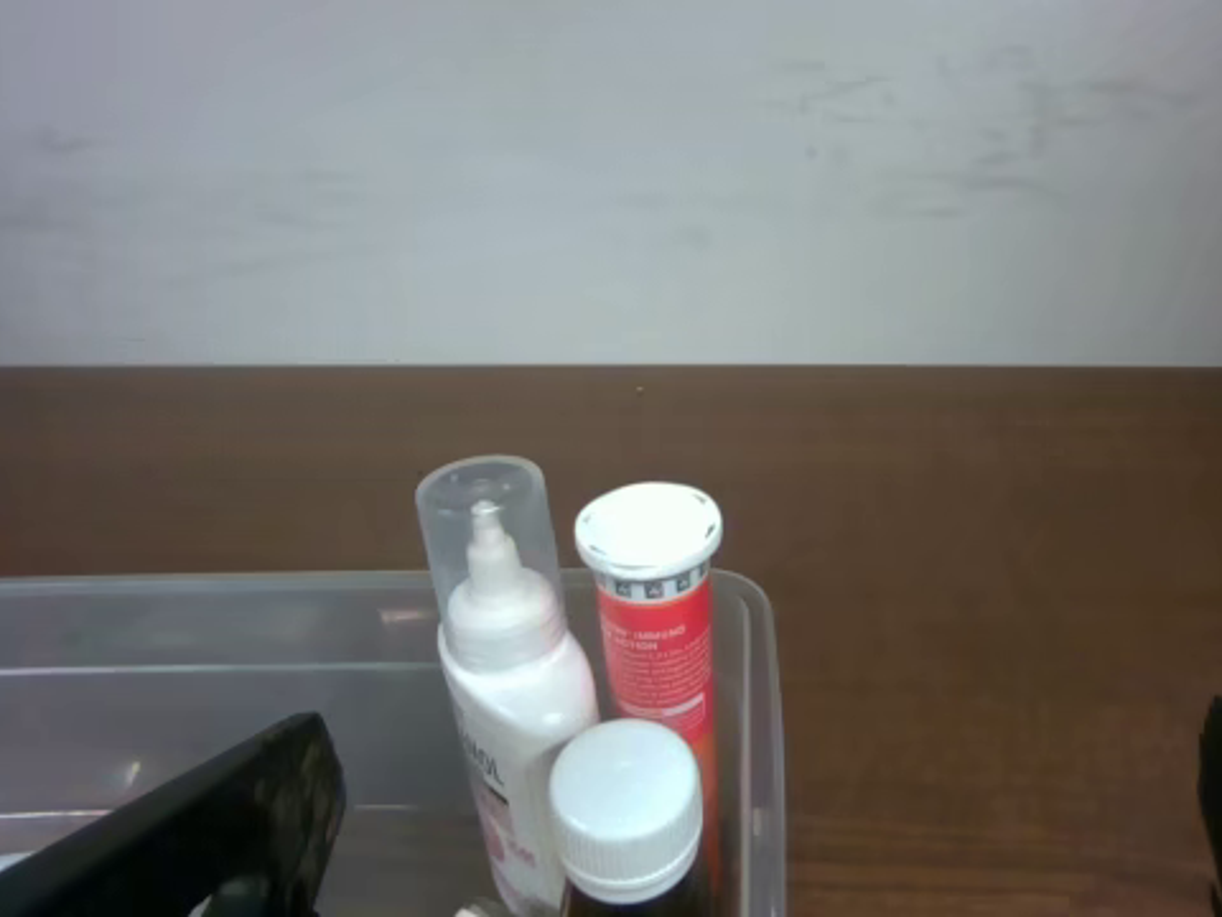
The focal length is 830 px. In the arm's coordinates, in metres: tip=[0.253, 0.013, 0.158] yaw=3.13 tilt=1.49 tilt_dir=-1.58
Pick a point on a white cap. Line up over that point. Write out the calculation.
White cap: pixel (627, 798)
Spot straight below the gripper: below the picture
Offset right in the picture ≈ -0.022 m
Offset up in the picture ≈ 0.041 m
Picture right, in the arm's axes = (cos(yaw), sin(yaw)) = (cos(3.13), sin(3.13)) = (-1.000, 0.012)
Picture up, in the arm's axes = (-sin(yaw), cos(yaw)) = (-0.012, -1.000)
Move = offset right * picture right + offset up * picture up = -0.022 * (-1.000, 0.012) + 0.041 * (-0.012, -1.000) = (0.022, -0.041) m
Target = tip + move = (0.253, 0.013) + (0.022, -0.041) = (0.275, -0.028) m
Length of the move = sqrt(0.022^2 + (-0.041)^2) = 0.047 m
Lined up before moving (within 0.02 m)? 0.047 >= 0.02, so no
